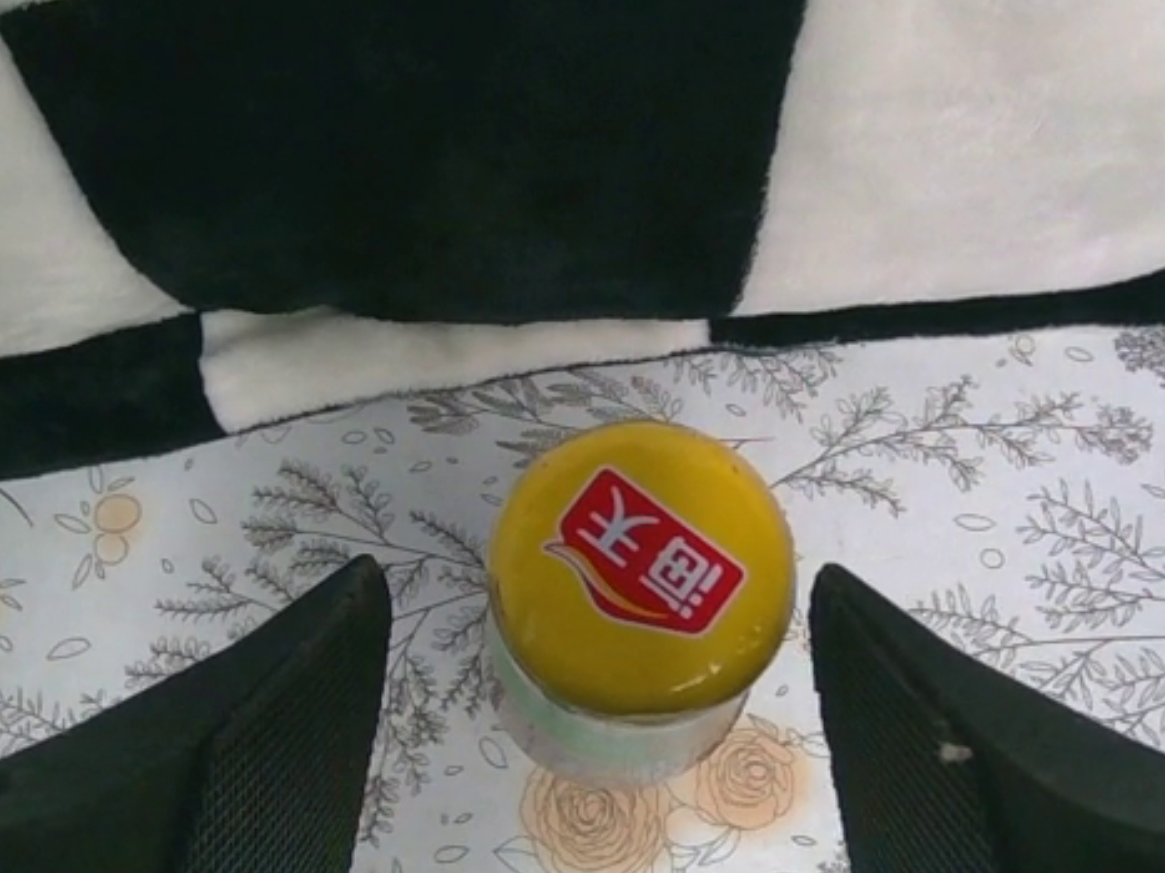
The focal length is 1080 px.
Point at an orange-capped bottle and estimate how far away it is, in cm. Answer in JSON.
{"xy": [639, 549], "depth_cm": 11.1}
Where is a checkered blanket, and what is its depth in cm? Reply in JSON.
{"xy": [103, 150], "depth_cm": 20.2}
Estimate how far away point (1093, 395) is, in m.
0.318
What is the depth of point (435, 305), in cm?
28.0
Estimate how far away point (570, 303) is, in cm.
27.8
